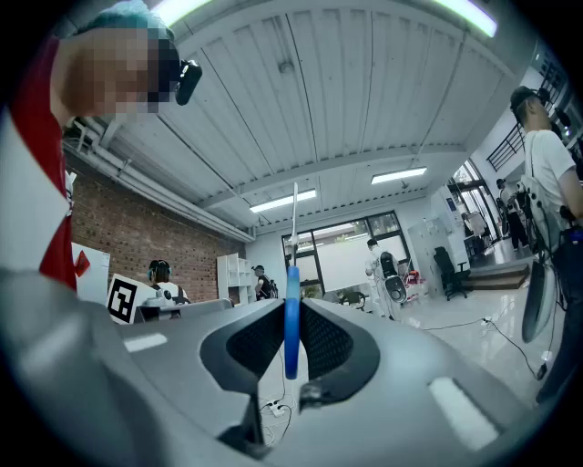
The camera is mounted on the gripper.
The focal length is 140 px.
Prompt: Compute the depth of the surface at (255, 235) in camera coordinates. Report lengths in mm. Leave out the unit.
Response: 3887

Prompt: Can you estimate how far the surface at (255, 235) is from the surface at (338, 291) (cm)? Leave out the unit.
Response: 276.8

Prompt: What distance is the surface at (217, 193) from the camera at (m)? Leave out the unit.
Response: 2.300

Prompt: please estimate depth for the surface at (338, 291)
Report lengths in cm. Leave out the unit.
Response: 337.5

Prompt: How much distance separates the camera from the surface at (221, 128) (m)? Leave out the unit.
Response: 1.230

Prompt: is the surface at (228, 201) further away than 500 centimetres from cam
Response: no

